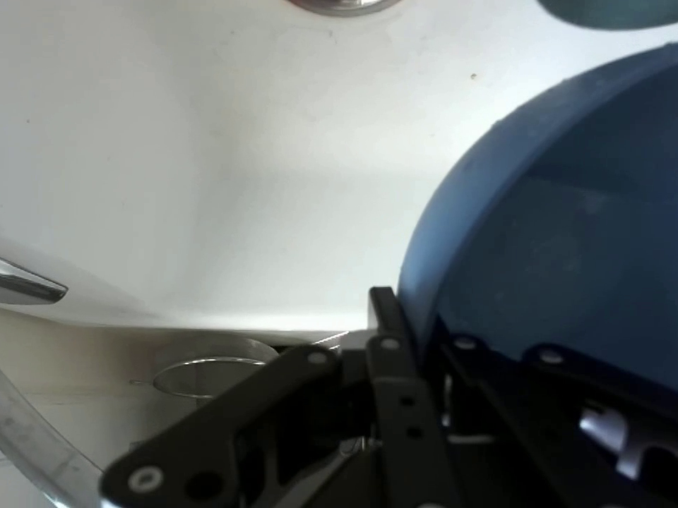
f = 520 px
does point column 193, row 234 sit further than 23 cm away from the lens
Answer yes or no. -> yes
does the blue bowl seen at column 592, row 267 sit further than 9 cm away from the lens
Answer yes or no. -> yes
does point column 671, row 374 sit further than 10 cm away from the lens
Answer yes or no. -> yes
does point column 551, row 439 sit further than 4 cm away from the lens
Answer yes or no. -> yes
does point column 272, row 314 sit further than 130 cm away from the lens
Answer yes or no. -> no
